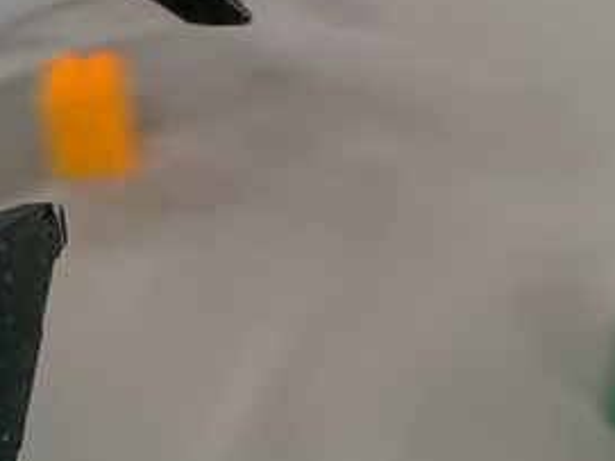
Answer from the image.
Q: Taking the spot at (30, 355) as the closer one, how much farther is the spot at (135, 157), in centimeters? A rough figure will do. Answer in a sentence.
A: Relative to the spot at (30, 355), the spot at (135, 157) is further back by 28cm.
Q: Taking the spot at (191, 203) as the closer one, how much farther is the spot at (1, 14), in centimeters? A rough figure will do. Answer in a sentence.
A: Relative to the spot at (191, 203), the spot at (1, 14) is further back by 16cm.
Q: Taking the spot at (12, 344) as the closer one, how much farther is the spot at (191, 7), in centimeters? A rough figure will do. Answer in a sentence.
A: Relative to the spot at (12, 344), the spot at (191, 7) is further back by 29cm.
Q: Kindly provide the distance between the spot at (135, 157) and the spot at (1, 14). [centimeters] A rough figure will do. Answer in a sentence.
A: The spot at (1, 14) lies at a distance from the spot at (135, 157) of about 19cm.
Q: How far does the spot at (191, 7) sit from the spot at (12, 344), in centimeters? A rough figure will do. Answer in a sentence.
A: Taking depth into account, the spot at (12, 344) and the spot at (191, 7) are 31cm apart.
